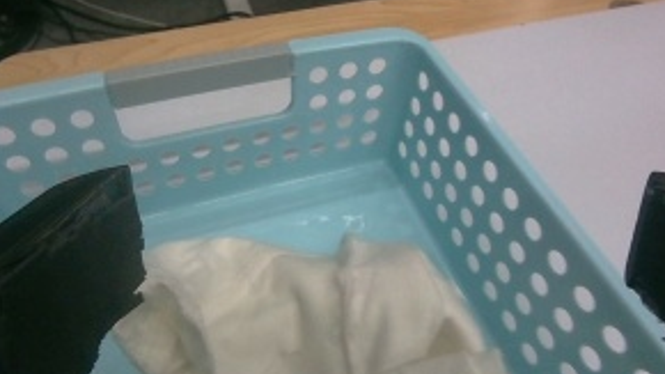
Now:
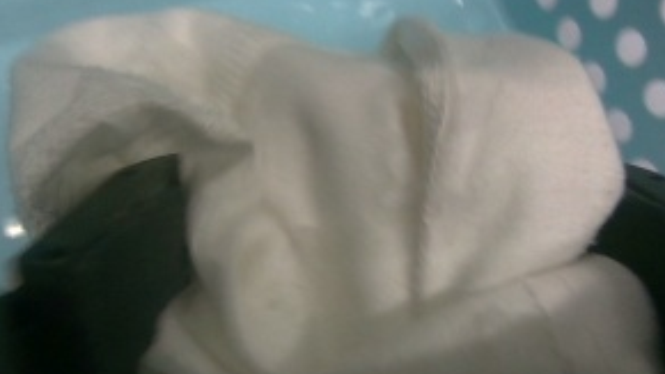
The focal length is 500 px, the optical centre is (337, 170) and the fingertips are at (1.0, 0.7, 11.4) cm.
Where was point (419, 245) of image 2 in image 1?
[347, 354]
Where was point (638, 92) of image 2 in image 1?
[493, 267]
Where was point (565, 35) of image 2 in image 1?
[455, 237]
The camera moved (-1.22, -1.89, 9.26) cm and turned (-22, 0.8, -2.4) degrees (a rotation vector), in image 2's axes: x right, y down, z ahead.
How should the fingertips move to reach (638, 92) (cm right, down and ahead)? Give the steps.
In image 1: (493, 267)
Lens distortion: small
Corrected for the turn = (493, 267) rotated by (22, -0.8, 2.4) degrees = (485, 79)
Disparity in x = 485 − 638 = -153 px
Pixels from centre = 485 − 337 = 148 px
Depth = (focal length × move right − pixels from centre × move ahead) ÷ disparity = (500 × (-1.22) − 148 × 9.26) ÷ (-153) = (-610 − 1370.48) ÷ (-153) = -1980.48 ÷ (-153) = 12.9 cm
Right of the camera = (x − centre x) × depth ÷ focal length = (638 − 337) × 12.9 ÷ 500 = 7.8 cm
Down from the camera = (y − centre y) × depth ÷ focal length = (92 − 170) × 12.9 ÷ 500 = -2.0 cm
Offset = (right, down, depth) − fingertips = (7.8, -2.0, 12.9) − (1.0, 0.7, 11.4) = (6.8, -2.7, 1.5) cm
Between the fingers? no
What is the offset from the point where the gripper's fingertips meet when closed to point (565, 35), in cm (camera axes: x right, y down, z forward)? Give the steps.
In image 1: (455, 237)
Lens distortion: small
Corrected for the turn = (455, 237) rotated by (22, -0.8, 2.4) degrees = (451, 47)
Disparity in x = 451 − 565 = -114 px
Pixels from centre = 451 − 337 = 114 px
Depth = (focal length × move right − pixels from centre × move ahead) ÷ disparity = (500 × (-1.22) − 114 × 9.26) ÷ (-114) = (-610 − 1055.64) ÷ (-114) = -1665.64 ÷ (-114) = 14.6 cm
Right of the camera = (x − centre x) × depth ÷ focal length = (565 − 337) × 14.6 ÷ 500 = 6.7 cm
Down from the camera = (y − centre y) × depth ÷ focal length = (35 − 170) × 14.6 ÷ 500 = -3.9 cm
Offset = (right, down, depth) − fingertips = (6.7, -3.9, 14.6) − (1.0, 0.7, 11.4) = (5.7, -4.6, 3.2) cm
Between the fingers? no
